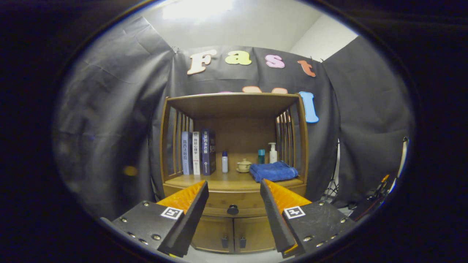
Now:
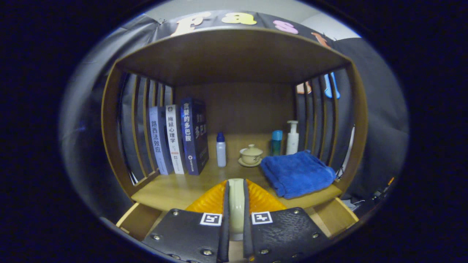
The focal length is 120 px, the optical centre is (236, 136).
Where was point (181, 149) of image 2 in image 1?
[200, 158]
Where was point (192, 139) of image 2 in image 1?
[208, 152]
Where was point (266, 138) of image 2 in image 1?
[256, 156]
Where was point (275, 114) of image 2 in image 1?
[261, 139]
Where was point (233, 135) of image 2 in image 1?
[233, 153]
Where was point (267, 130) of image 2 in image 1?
[256, 150]
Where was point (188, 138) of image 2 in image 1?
[205, 152]
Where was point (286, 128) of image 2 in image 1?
[268, 148]
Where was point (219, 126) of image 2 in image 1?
[224, 147]
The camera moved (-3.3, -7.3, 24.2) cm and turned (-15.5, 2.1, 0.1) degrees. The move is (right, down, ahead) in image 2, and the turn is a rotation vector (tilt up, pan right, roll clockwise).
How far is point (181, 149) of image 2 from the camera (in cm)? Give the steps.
Same point in image 1: (200, 158)
Lens distortion: too large to triangulate
Depth ≈ 34.5 cm
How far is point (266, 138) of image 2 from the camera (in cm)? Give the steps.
Same point in image 1: (256, 156)
Lens distortion: small
Corrected for the turn = (256, 156) rotated by (15.5, -2.1, -0.1) degrees = (251, 123)
Shift in x = 251 − 266 = -15 px
Pixels from centre = 251 − 236 = 15 px
Depth = (focal length × move right − pixels from centre × move ahead) ÷ shift = (120 × (-3.3) − 15 × 24.2) ÷ (-15) = (-396 − 363) ÷ (-15) = -759 ÷ (-15) = 50.6 cm
